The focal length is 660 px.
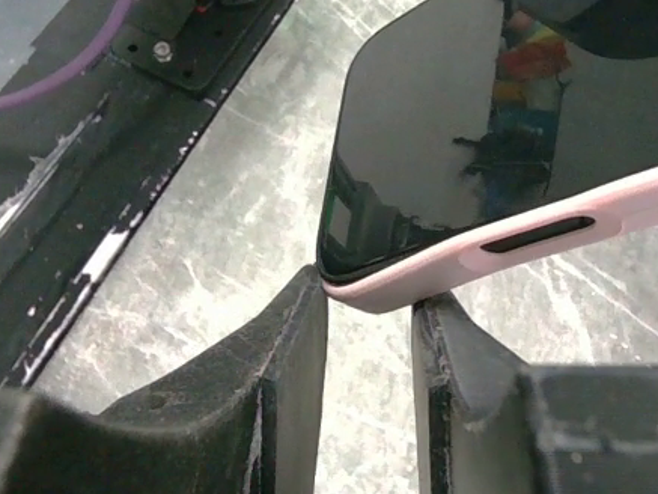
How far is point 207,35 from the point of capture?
1.471ft

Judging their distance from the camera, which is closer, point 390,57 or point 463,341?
point 463,341

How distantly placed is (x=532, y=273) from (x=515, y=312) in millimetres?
30

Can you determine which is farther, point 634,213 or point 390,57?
point 390,57

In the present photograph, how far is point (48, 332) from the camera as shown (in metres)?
0.374

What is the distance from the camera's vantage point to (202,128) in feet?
1.418

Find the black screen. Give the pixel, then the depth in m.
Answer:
(532, 103), 0.107 m

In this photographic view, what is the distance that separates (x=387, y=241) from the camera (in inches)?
4.68

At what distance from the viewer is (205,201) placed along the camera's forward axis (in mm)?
413

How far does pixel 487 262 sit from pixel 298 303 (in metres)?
0.036

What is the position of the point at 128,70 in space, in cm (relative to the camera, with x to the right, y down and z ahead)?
(-13.1, -11.7, 43.9)

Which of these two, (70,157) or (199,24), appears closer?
(70,157)

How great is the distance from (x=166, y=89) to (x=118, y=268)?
0.412 feet

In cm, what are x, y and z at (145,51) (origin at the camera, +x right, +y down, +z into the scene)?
(-12.0, -12.9, 43.8)

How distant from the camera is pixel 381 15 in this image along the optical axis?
19.02 inches

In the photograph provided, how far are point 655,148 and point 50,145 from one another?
393 mm

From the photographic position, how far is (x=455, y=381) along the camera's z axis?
83 mm

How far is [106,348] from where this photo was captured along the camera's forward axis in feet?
1.229
